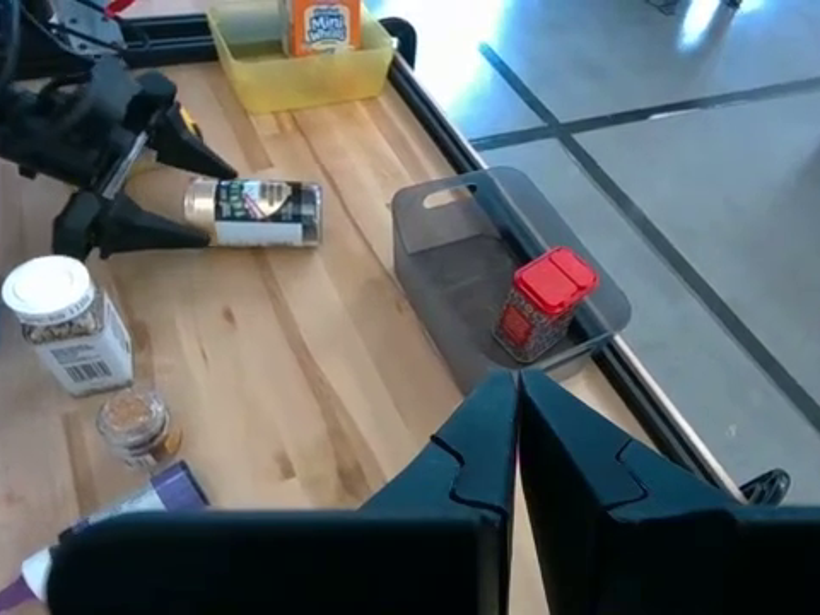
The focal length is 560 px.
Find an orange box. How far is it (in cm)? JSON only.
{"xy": [330, 28], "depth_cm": 61.0}
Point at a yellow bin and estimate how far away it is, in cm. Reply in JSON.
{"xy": [281, 84], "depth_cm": 60.2}
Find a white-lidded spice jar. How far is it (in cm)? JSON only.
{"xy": [64, 310], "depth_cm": 32.7}
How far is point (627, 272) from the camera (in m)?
1.836
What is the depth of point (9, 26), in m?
0.390
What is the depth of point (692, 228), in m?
2.037
